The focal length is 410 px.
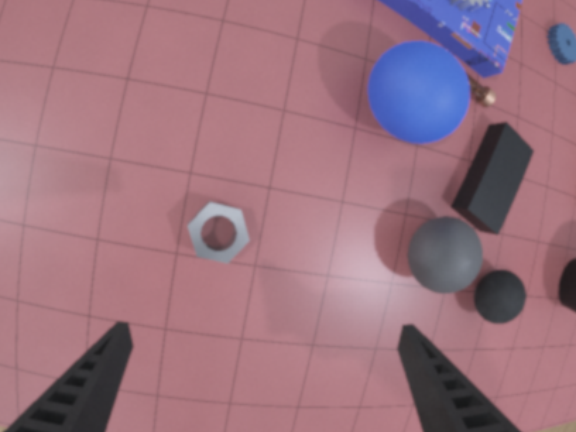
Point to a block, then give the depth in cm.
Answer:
(493,178), 27.7 cm

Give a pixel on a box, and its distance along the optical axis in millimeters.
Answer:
(435, 13), 251 millimeters

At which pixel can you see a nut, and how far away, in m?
[229, 246], 0.239 m

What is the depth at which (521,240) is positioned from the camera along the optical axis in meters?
0.32

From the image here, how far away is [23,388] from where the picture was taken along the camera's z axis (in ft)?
0.73

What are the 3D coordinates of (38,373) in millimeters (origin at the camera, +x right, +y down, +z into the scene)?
(-165, 107, 226)

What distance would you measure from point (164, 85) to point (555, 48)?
0.34 metres

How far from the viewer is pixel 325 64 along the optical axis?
0.26m

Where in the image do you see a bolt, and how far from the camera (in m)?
[480, 93], 0.281 m

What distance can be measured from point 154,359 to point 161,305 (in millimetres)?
38

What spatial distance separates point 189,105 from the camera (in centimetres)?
23.9

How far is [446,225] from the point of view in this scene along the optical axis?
0.819ft

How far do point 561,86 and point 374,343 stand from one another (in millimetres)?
293

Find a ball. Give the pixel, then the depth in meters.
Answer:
(445, 254), 0.241 meters

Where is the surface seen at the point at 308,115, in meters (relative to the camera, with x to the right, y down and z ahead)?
(0.013, -0.065, 0.259)

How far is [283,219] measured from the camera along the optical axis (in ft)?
0.85

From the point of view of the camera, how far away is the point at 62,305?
0.749 feet

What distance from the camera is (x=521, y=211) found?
31.4 cm
